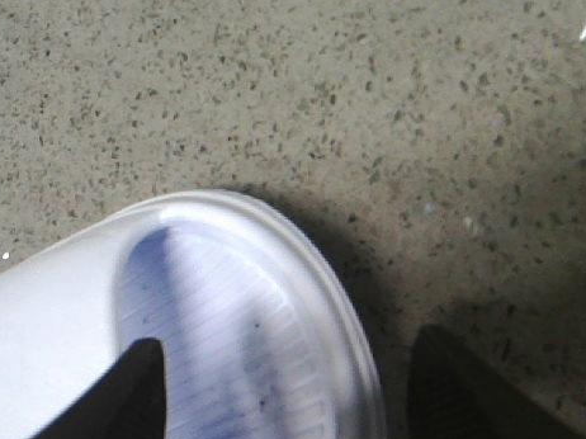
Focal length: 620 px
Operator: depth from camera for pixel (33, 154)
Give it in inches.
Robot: Approx. 8.8 inches
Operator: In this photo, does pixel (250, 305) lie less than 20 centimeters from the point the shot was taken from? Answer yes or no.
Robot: Yes
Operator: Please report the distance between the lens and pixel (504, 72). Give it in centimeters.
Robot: Approx. 14.7 centimeters
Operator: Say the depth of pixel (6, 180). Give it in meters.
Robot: Approx. 0.228 meters
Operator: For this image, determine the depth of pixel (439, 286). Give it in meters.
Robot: Approx. 0.144 meters
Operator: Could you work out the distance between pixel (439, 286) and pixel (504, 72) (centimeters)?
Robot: Approx. 5.3 centimeters
